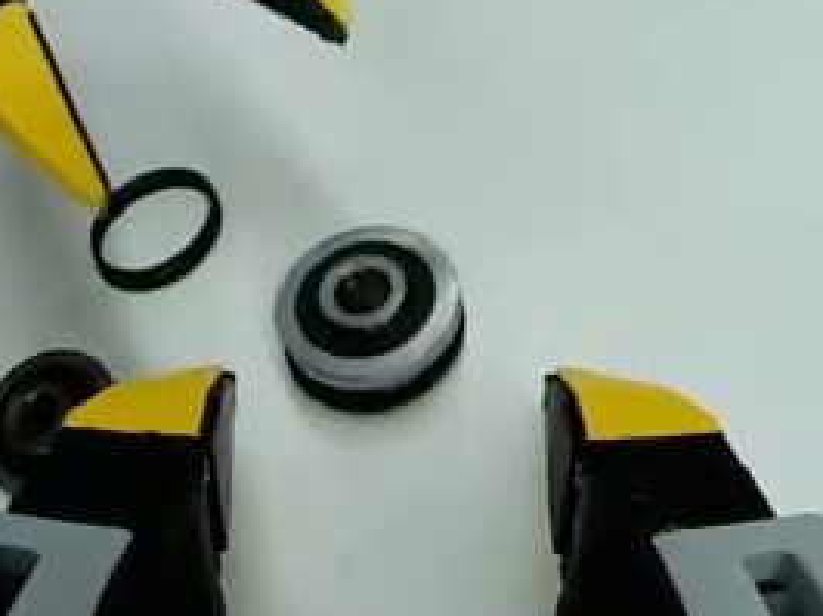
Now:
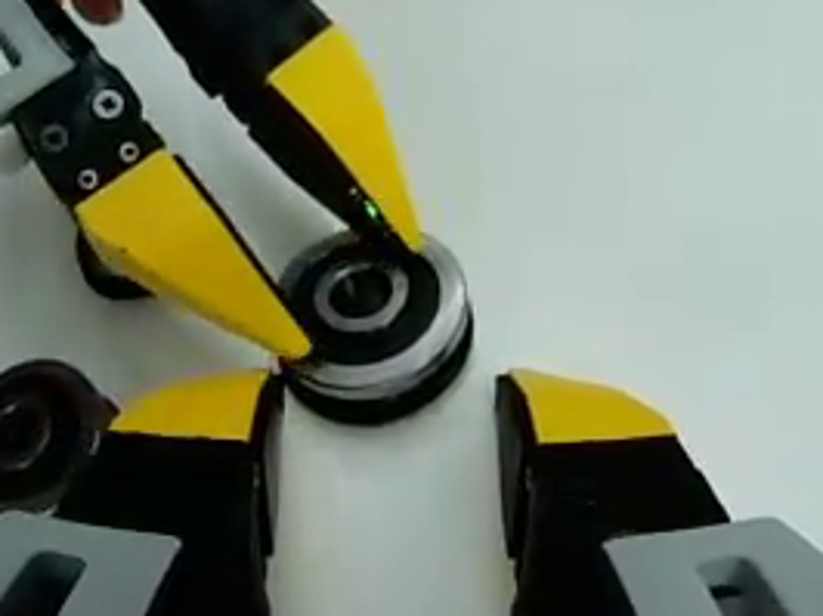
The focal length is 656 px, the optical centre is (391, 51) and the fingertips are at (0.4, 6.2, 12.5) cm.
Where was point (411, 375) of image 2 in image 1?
[409, 368]
